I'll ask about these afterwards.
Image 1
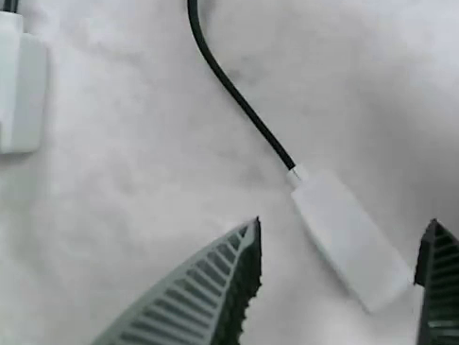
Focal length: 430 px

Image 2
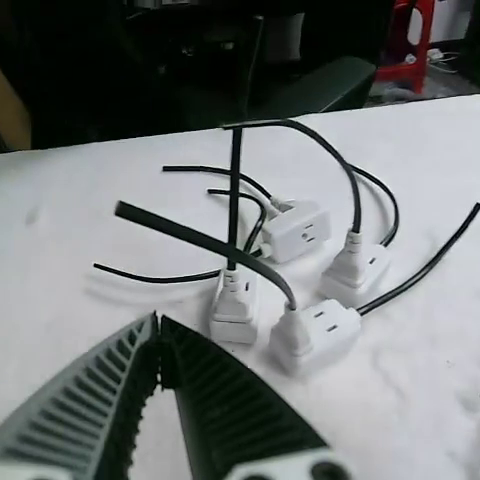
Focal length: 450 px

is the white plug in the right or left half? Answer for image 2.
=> right
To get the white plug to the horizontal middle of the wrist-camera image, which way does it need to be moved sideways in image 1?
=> right
